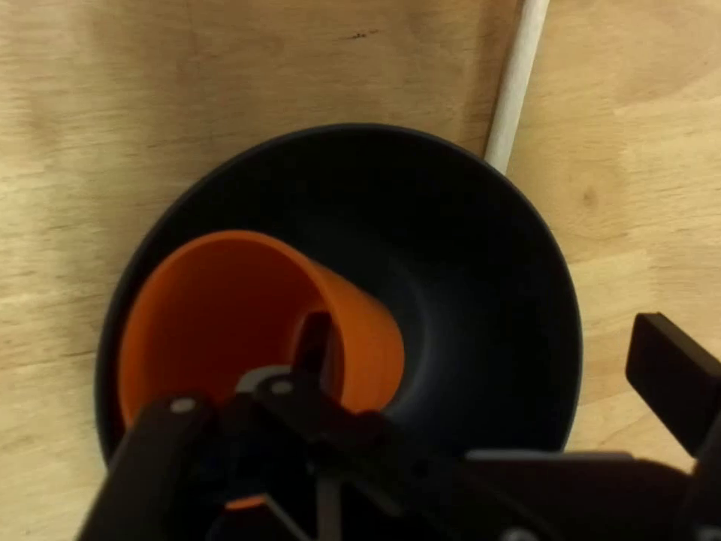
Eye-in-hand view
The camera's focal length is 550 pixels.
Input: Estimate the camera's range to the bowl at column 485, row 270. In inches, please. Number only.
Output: 9.3
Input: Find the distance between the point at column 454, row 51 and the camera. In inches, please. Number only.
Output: 10.2
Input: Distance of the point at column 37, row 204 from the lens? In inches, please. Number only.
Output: 8.6
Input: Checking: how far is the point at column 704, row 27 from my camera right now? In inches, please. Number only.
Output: 11.6
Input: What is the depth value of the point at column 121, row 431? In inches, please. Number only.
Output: 6.8
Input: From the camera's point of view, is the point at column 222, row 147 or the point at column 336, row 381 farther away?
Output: point at column 222, row 147
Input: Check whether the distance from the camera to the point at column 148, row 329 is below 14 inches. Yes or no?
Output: Yes
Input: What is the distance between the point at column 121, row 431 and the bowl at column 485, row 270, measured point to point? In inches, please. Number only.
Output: 6.0
